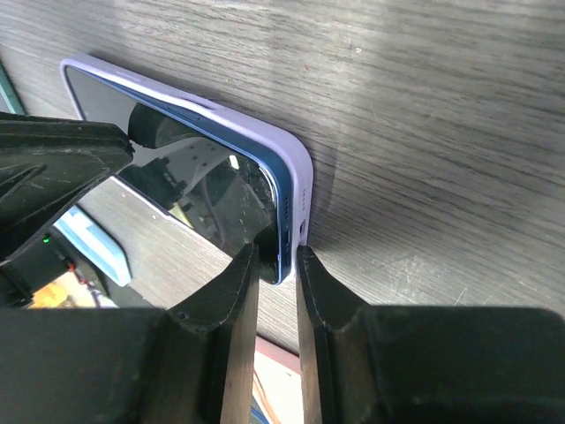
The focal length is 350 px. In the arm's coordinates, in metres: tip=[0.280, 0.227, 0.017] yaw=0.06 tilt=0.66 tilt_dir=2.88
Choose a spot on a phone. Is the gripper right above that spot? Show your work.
Phone: at (221, 171)
Where the gripper would land: (277, 253)
Error right in the picture ≈ -0.023 m
Error up in the picture ≈ 0.034 m
Picture right, in the arm's axes = (cos(yaw), sin(yaw)) = (cos(0.06), sin(0.06)) = (0.998, 0.060)
Picture up, in the arm's axes = (-sin(yaw), cos(yaw)) = (-0.060, 0.998)
Move = error right × picture right + error up × picture up = -0.023 × (0.998, 0.060) + 0.034 × (-0.060, 0.998) = (-0.025, 0.033) m
New position = tip + move = (0.280, 0.227) + (-0.025, 0.033) = (0.255, 0.260) m
Length of the move = √((-0.025)² + 0.033²) = 0.041 m
Lined up (within 0.02 m)? 0.041 ≥ 0.02, so no
